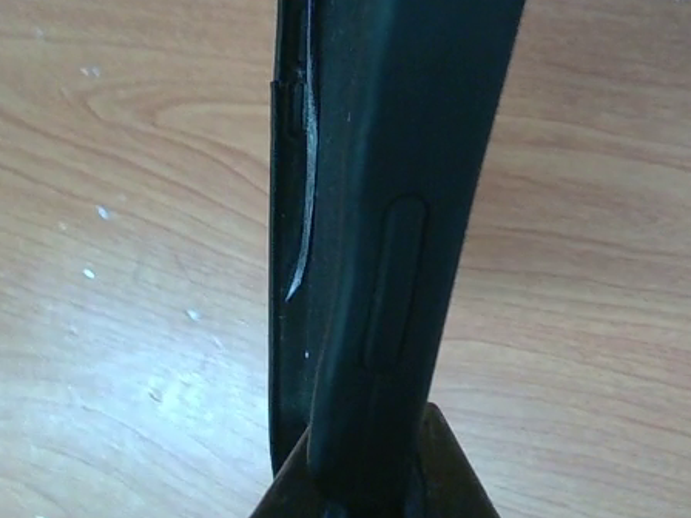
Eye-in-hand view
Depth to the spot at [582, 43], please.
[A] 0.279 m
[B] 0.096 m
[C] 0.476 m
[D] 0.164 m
D

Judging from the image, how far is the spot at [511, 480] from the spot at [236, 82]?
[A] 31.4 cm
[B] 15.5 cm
B

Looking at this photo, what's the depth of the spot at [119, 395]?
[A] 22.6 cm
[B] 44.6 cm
A

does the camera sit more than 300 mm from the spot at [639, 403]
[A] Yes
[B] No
B

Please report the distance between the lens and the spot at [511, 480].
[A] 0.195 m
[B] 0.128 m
A

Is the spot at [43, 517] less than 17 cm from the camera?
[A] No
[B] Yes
A

